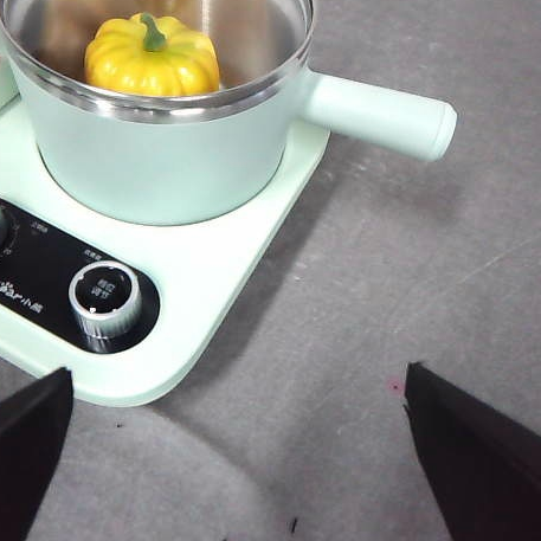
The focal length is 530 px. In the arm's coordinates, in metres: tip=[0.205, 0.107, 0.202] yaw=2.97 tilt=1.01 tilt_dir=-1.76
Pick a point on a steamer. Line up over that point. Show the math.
Steamer: at (159, 139)
Going straight down, the gripper lands at: (224, 533)
Offset right in the picture ≈ -0.035 m
Offset up in the picture ≈ 0.139 m
Picture right, in the arm's axes = (cos(yaw), sin(yaw)) = (cos(2.97), sin(2.97)) = (-0.985, 0.171)
Picture up, in the arm's axes = (-sin(yaw), cos(yaw)) = (-0.171, -0.985)
Move = offset right * picture right + offset up * picture up = -0.035 * (-0.985, 0.171) + 0.139 * (-0.171, -0.985) = (0.011, -0.143) m
Goal = tip + move = (0.205, 0.107) + (0.011, -0.143) = (0.216, -0.036) m
Length of the move = sqrt(0.011^2 + (-0.143)^2) = 0.143 m
Lined up to begin with (within 0.02 m)? 0.143 >= 0.02, so no
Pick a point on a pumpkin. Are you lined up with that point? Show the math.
Pumpkin: at (152, 53)
Going straight down, the gripper lands at: (224, 533)
Offset right in the picture ≈ -0.048 m
Offset up in the picture ≈ 0.222 m
Picture right, in the arm's axes = (cos(yaw), sin(yaw)) = (cos(2.97), sin(2.97)) = (-0.985, 0.171)
Picture up, in the arm's axes = (-sin(yaw), cos(yaw)) = (-0.171, -0.985)
Move = offset right * picture right + offset up * picture up = -0.048 * (-0.985, 0.171) + 0.222 * (-0.171, -0.985) = (0.009, -0.227) m
Goal = tip + move = (0.205, 0.107) + (0.009, -0.227) = (0.214, -0.120) m
Length of the move = sqrt(0.009^2 + (-0.227)^2) = 0.227 m
Lined up (within 0.02 m)? 0.227 >= 0.02, so no
